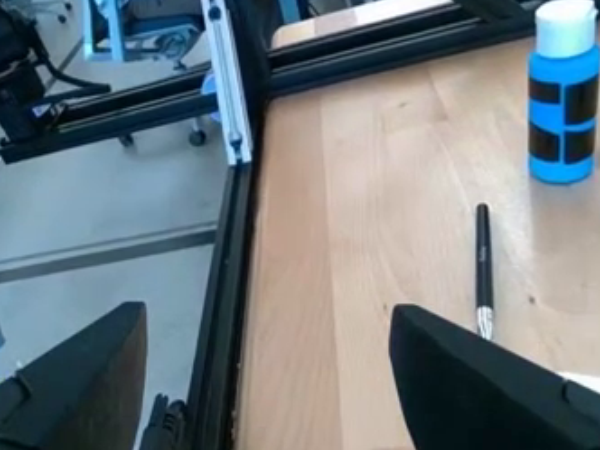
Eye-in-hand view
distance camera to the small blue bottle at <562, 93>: 33 cm
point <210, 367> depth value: 31 cm
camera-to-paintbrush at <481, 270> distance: 32 cm
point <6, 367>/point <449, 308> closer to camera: point <449, 308>
